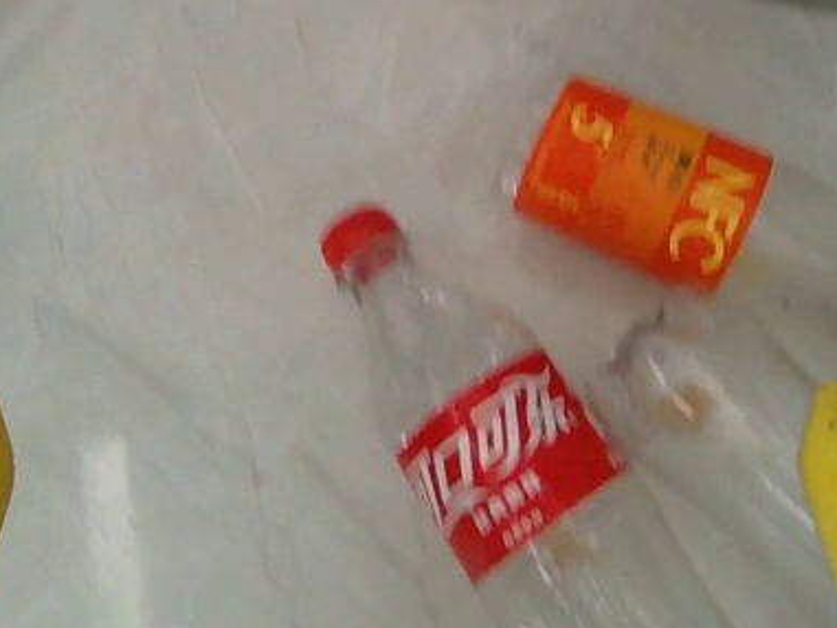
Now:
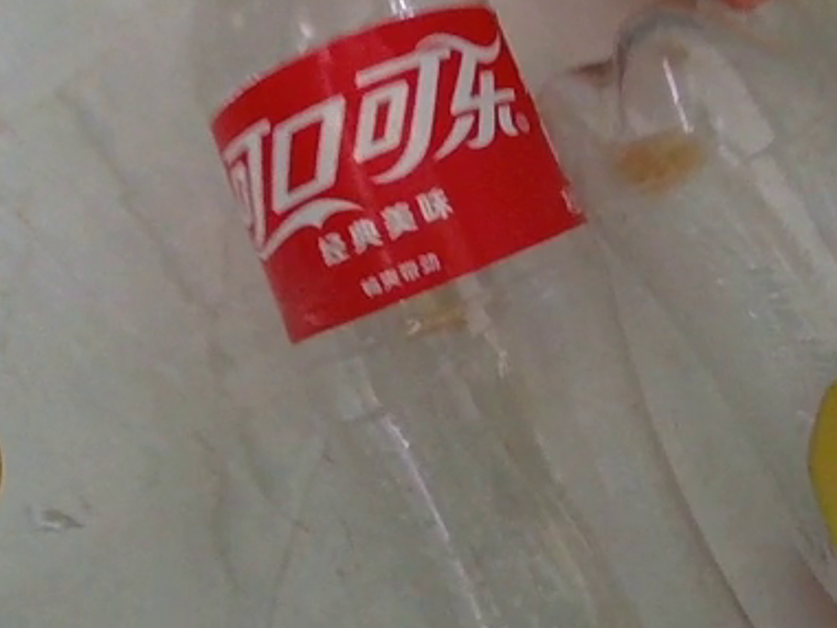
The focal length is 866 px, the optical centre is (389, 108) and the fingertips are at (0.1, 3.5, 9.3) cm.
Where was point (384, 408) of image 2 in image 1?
[536, 615]
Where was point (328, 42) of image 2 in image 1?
[450, 395]
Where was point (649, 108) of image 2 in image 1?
[648, 390]
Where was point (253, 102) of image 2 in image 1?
[417, 440]
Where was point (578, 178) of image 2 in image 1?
[619, 439]
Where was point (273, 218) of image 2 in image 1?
[444, 510]
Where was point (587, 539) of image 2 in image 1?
out of view
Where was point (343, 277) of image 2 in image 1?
[492, 538]
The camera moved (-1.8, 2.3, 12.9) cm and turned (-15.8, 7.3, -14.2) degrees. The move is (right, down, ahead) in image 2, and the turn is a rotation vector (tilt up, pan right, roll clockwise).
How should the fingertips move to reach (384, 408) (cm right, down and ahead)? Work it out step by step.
In image 1: (536, 615)
Lens distortion: small
Without the rotation = (536, 615) rotated by (15.8, -7.3, 14.2) degrees = (329, 338)
Disparity in y = 338 - 408 = -70 px
Pixels from centre = 338 - 108 = 230 px
Depth = (focal length · move down - pixels from centre · move ahead) / disparity = (866 · 2.3 - 230 · 12.9) / (-70) = (1991.8 - 2967) / (-70) = -975.2 / (-70) = 13.9 cm
Right of the camera = (x - centre x) · depth / focal length = (384 - 389) · 13.9 / 866 = -0.1 cm
Down from the camera = (y - centre y) · depth / focal length = (408 - 108) · 13.9 / 866 = 4.8 cm
From the fingertips = (right, down, depth) - fingertips = (-0.1, 4.8, 13.9) - (0.1, 3.5, 9.3) = (-0.2, 1.3, 4.6) cm
If I closed now, would that point be between the fingertips? no
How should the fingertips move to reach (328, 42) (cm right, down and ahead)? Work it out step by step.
In image 1: (450, 395)
Lens distortion: small
Without the rotation = (450, 395) rotated by (15.8, -7.3, 14.2) degrees = (299, 141)
Disparity in y = 141 - 42 = 99 px
Pixels from centre = 141 - 108 = 33 px
Depth = (focal length · move down - pixels from centre · move ahead) / disparity = (866 · 2.3 - 33 · 12.9) / 99 = (1991.8 - 425.7) / 99 = 1566.1 / 99 = 15.8 cm
Right of the camera = (x - centre x) · depth / focal length = (328 - 389) · 15.8 / 866 = -1.1 cm
Down from the camera = (y - centre y) · depth / focal length = (42 - 108) · 15.8 / 866 = -1.2 cm
From the fingertips = (right, down, depth) - fingertips = (-1.1, -1.2, 15.8) - (0.1, 3.5, 9.3) = (-1.2, -4.7, 6.5) cm
If I closed now, would that point be between the fingertips? no
